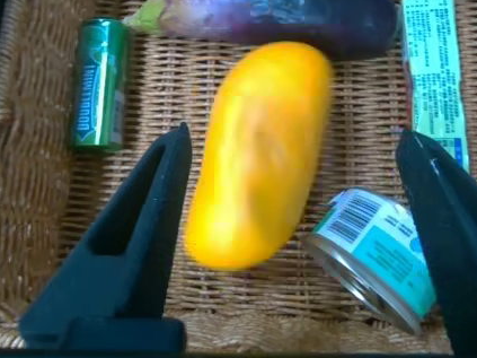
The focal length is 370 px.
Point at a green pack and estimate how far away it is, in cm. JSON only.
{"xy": [97, 80], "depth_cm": 22.4}
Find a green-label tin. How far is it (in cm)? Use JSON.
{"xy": [381, 251], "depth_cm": 15.2}
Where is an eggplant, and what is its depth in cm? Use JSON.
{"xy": [268, 8], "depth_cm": 20.7}
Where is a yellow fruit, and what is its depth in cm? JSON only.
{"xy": [258, 155], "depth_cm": 16.8}
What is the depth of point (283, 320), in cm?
20.2
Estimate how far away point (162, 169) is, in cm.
10.7
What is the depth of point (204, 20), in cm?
21.7
